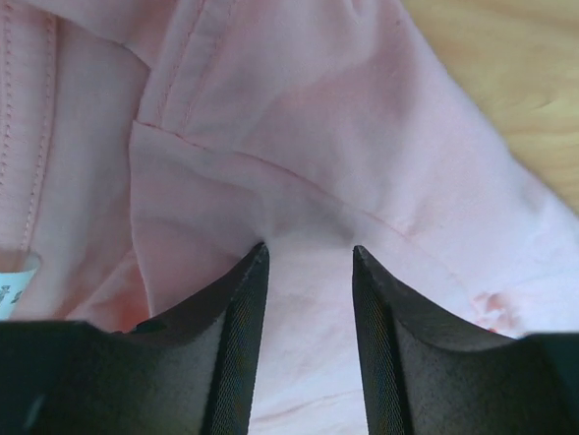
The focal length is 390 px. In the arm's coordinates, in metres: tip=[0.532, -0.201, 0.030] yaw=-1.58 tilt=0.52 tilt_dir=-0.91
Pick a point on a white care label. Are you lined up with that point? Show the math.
White care label: at (7, 284)
Spot straight below the gripper: (303, 245)
Gap right in the picture ~ -0.098 m
Gap up in the picture ~ 0.010 m (measured parallel to the ground, though from here the point appears below the landing spot)
Picture right, in the arm's axes = (cos(yaw), sin(yaw)) = (cos(-1.58), sin(-1.58)) = (-0.009, -1.000)
Picture up, in the arm's axes = (-sin(yaw), cos(yaw)) = (1.000, -0.009)
Move = gap right * picture right + gap up * picture up = -0.098 * (-0.009, -1.000) + 0.010 * (1.000, -0.009) = (0.011, 0.098) m
Goal = tip + move = (0.532, -0.201) + (0.011, 0.098) = (0.543, -0.103) m
Distance to move = sqrt(0.011**2 + 0.098**2) = 0.099 m
Lined up (within 0.02 m)? 0.099 >= 0.02, so no
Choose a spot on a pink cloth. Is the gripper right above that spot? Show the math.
Pink cloth: at (191, 112)
Spot straight below the gripper: (303, 245)
Gap right in the picture ~ -0.034 m
Gap up in the picture ~ 0.058 m
Picture right, in the arm's axes = (cos(yaw), sin(yaw)) = (cos(-1.58), sin(-1.58)) = (-0.009, -1.000)
Picture up, in the arm's axes = (-sin(yaw), cos(yaw)) = (1.000, -0.009)
Move = gap right * picture right + gap up * picture up = -0.034 * (-0.009, -1.000) + 0.058 * (1.000, -0.009) = (0.058, 0.033) m
Goal = tip + move = (0.532, -0.201) + (0.058, 0.033) = (0.590, -0.168) m
Distance to move = sqrt(0.058**2 + 0.033**2) = 0.067 m
Lined up (within 0.02 m)? 0.067 >= 0.02, so no
